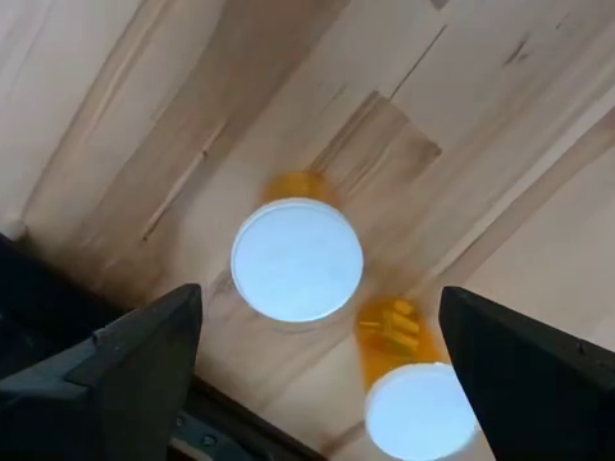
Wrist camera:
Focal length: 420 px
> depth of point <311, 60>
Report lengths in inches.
7.5
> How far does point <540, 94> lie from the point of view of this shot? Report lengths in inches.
7.8
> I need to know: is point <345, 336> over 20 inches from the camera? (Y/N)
N
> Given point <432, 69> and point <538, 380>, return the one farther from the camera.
point <432, 69>
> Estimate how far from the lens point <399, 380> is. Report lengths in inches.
7.0
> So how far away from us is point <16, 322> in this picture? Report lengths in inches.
7.8
